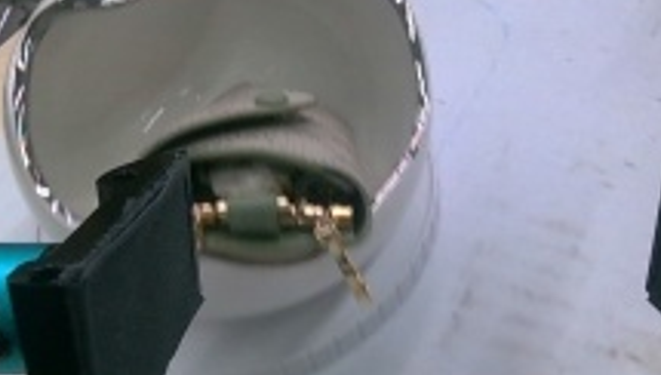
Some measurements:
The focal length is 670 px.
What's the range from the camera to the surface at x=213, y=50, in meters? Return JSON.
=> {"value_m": 0.257}
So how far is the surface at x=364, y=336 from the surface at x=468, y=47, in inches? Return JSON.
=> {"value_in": 6.5}
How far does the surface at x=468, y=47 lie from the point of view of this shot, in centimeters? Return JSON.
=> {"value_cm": 33.5}
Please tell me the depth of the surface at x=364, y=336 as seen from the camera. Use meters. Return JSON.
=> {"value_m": 0.245}
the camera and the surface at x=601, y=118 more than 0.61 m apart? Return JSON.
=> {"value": false}
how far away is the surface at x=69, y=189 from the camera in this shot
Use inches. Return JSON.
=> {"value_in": 7.8}
